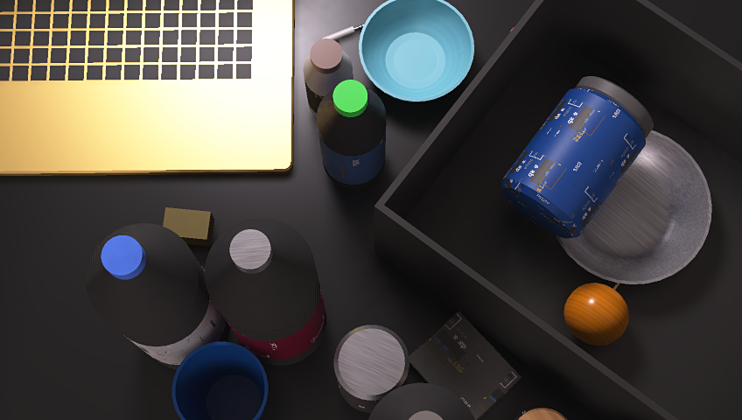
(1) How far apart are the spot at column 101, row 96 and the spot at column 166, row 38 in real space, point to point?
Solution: 0.09 metres
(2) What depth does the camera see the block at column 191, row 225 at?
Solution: 1.18 metres
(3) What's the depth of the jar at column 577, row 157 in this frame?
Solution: 1.10 metres
